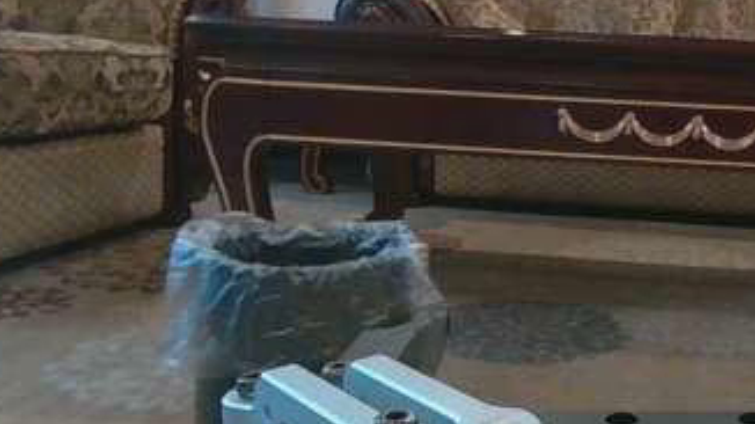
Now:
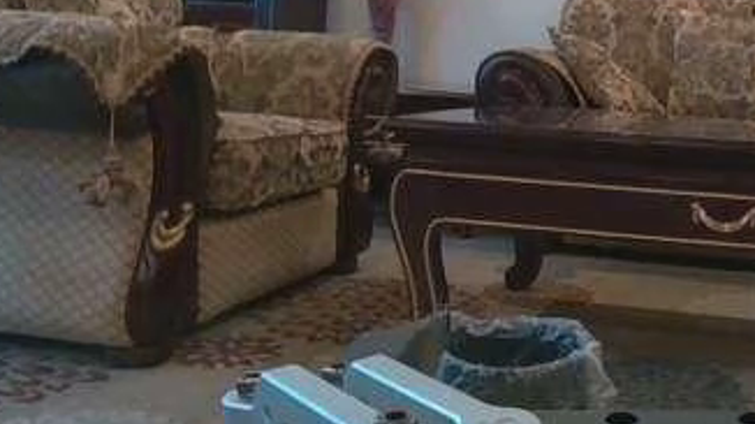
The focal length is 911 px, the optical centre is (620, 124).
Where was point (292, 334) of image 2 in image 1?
[90, 285]
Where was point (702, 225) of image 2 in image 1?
[571, 135]
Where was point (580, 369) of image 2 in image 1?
[395, 271]
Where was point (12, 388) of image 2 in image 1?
out of view
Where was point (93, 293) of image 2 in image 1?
out of view
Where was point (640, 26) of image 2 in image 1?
out of view
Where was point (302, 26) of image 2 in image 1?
out of view
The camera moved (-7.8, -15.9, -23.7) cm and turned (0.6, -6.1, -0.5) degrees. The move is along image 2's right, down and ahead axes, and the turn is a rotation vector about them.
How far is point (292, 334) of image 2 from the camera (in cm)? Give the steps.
Match in image 1: (90, 285)
Lens distortion: small
Without the rotation = (90, 285) rotated by (-0.6, 6.1, 0.5) degrees = (211, 282)
Parallax in x = 211 - 292 = -81 px
Pixels from centre = 211 - 620 = -409 px
Depth = (focal length * move right - pixels from centre * move ahead) / parallax = (911 * (-7.8) - (-409) * (-23.7)) / (-81) = (-7105.8 - 9693.3) / (-81) = -16799.1 / (-81) = 207.4 cm
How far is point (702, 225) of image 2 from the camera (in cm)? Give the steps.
Match in image 1: (571, 135)
Lens distortion: small
Without the rotation = (571, 135) rotated by (-0.6, 6.1, 0.5) degrees = (668, 145)
Parallax in y = 145 - 225 = -80 px
Pixels from centre = 145 - 124 = 21 px
Depth = (focal length * move down - pixels from centre * move ahead) / parallax = (911 * (-15.9) - 21 * (-23.7)) / (-80) = (-14484.9 - (-497.7)) / (-80) = -13987.2 / (-80) = 174.8 cm
